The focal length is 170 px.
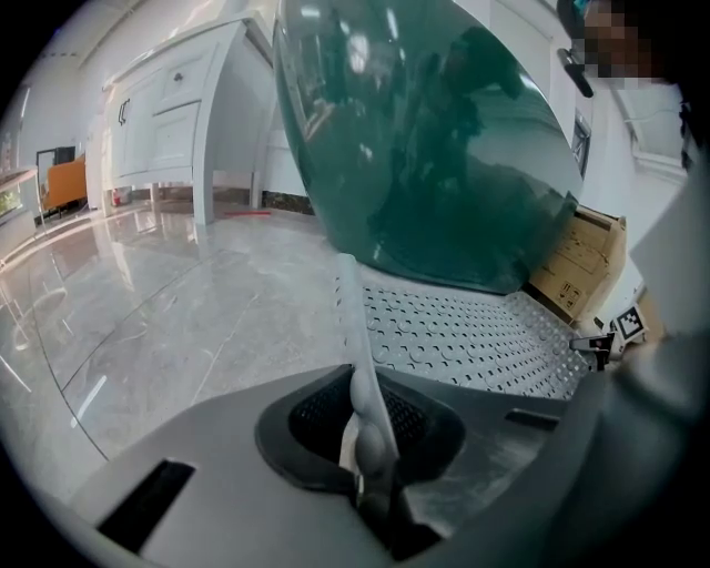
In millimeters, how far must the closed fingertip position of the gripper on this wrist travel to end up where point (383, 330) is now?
132

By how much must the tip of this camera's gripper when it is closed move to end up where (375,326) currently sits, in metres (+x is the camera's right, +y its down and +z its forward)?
(0.022, 0.008, 0.129)

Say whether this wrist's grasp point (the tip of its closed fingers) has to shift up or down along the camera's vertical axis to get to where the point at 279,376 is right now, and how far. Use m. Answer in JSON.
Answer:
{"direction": "down", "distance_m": 0.039}

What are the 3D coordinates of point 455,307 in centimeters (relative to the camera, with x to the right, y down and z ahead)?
(22.5, 5.2, 34.3)

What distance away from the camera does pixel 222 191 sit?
772 mm

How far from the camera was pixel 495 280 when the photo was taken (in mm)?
444

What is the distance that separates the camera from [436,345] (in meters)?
0.231

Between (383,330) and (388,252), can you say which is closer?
(383,330)

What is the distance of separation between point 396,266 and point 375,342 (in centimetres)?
23.4

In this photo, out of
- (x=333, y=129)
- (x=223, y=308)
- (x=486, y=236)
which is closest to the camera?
(x=223, y=308)

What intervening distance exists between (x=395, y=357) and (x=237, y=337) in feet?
0.631

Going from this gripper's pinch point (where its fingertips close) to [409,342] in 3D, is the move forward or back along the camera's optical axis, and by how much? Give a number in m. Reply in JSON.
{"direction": "forward", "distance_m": 0.116}

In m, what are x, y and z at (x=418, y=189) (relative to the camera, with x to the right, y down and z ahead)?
(0.121, -0.181, 0.284)

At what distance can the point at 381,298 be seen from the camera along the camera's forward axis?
1.000ft

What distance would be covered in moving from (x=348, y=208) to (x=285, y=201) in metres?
0.646

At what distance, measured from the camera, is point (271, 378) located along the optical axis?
0.471ft

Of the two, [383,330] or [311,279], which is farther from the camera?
[311,279]

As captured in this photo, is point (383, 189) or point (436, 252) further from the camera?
point (436, 252)

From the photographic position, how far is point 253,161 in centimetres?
64.4

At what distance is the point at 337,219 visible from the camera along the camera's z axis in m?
0.388

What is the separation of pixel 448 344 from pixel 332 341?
0.594 feet

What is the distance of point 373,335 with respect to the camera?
0.731ft

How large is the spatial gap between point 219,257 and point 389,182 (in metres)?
0.384

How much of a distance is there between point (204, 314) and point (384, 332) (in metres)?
0.251

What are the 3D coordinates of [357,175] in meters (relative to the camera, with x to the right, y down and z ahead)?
(0.006, -0.216, 0.300)

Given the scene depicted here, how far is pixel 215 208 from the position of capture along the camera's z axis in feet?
2.174

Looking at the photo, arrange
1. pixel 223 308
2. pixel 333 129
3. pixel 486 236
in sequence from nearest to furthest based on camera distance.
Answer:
pixel 223 308 → pixel 333 129 → pixel 486 236
